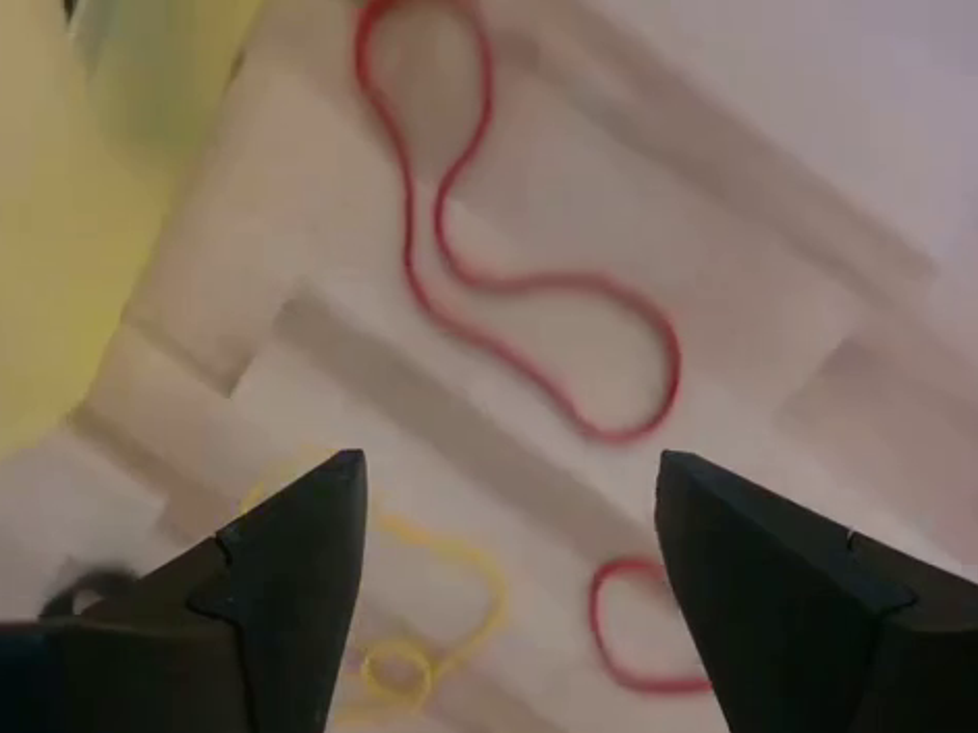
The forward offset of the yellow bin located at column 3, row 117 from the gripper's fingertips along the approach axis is 11 cm.
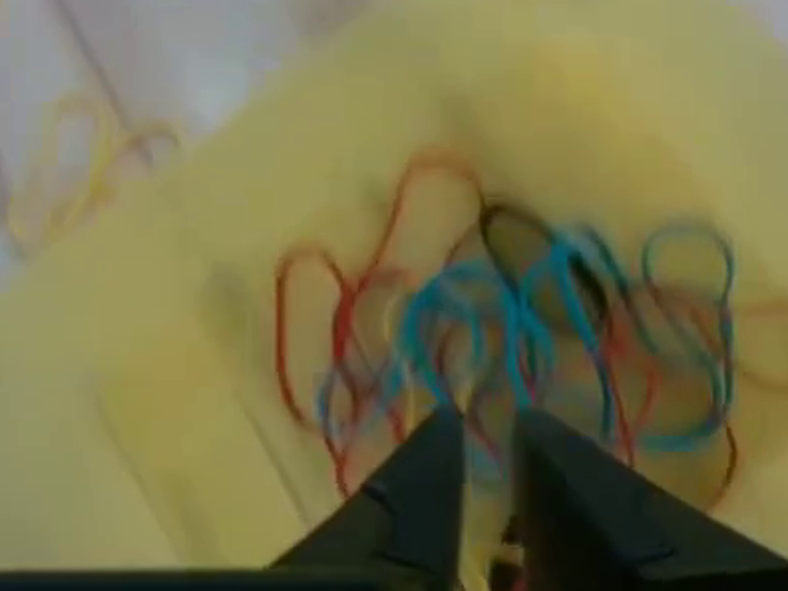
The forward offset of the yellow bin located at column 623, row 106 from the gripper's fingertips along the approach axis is 15 cm.
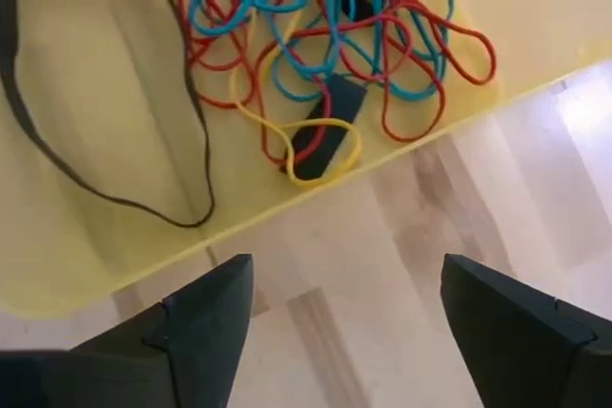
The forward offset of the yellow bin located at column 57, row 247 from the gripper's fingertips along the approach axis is 5 cm.
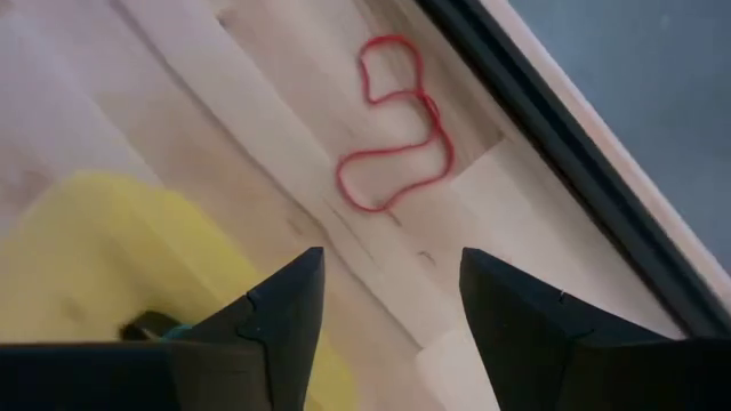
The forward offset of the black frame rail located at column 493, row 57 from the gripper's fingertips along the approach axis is 12 cm.
